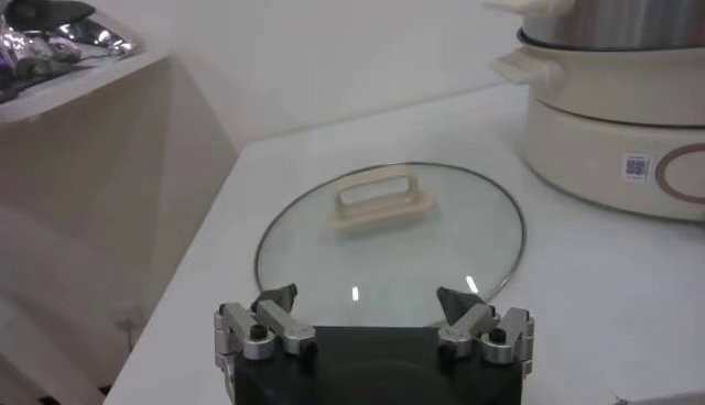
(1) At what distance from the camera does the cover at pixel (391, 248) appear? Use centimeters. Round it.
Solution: ~36 centimeters
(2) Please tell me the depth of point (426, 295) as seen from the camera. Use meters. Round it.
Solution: ~0.31 meters
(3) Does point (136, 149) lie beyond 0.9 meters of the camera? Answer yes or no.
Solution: no
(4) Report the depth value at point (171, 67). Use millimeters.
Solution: ~642 millimeters
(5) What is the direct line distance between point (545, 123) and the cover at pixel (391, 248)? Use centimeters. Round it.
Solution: ~20 centimeters
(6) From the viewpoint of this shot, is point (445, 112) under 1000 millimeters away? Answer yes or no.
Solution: yes
